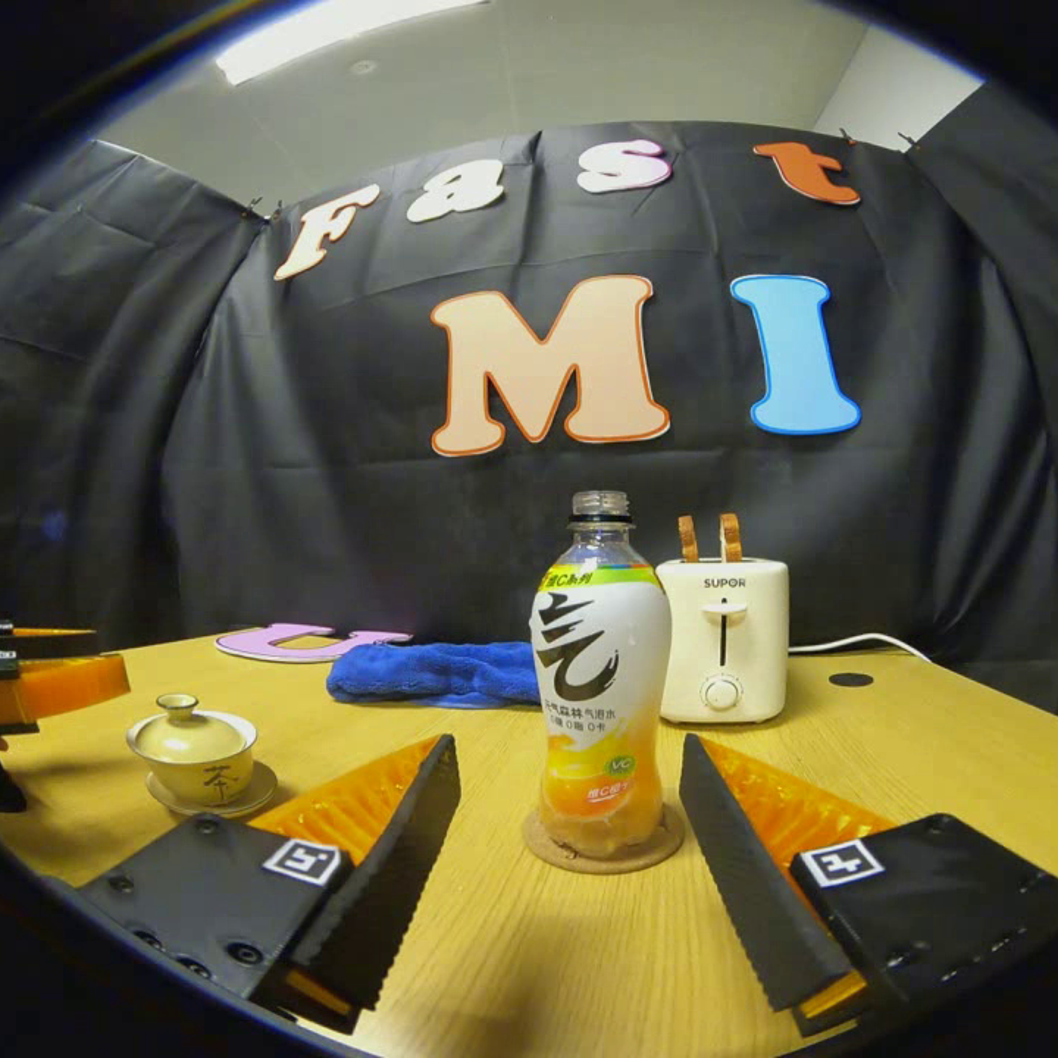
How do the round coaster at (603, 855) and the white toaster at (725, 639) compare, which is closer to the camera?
the round coaster
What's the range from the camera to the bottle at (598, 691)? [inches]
approximately 7.7 in
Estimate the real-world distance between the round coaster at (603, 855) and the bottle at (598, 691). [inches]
approximately 4.6 in
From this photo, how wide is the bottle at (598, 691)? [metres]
approximately 0.058 m
